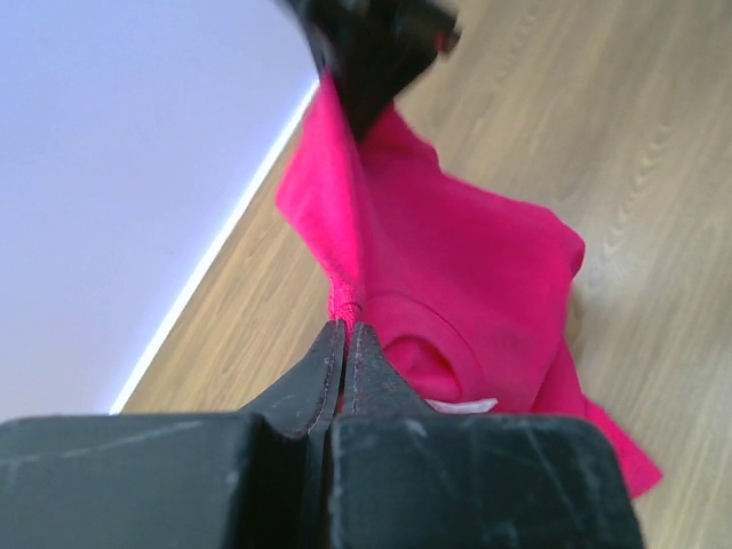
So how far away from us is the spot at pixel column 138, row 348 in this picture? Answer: 0.691 meters
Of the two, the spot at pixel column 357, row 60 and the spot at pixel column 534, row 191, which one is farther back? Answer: The spot at pixel column 534, row 191
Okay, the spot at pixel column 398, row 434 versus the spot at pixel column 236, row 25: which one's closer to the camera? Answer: The spot at pixel column 398, row 434
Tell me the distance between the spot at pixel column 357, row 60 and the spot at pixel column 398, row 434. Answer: 0.251 meters
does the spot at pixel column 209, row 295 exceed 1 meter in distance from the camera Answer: No
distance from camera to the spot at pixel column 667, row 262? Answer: 0.439 meters
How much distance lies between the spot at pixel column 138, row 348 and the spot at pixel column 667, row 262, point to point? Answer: 0.711 meters
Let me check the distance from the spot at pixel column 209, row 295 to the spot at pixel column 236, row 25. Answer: 0.391 meters
